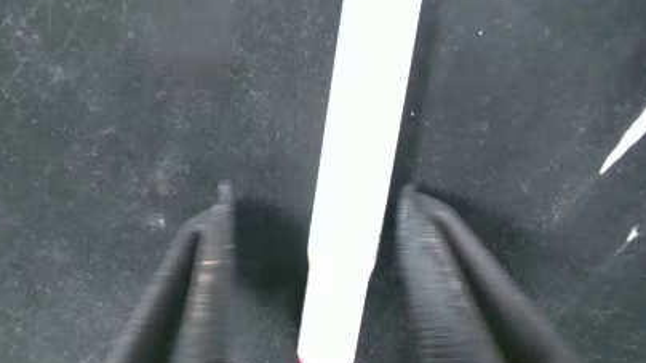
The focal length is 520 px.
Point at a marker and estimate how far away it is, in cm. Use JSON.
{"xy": [354, 157], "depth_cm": 12.2}
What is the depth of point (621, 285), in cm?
12.3
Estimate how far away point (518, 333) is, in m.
0.08
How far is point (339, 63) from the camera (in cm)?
11.9
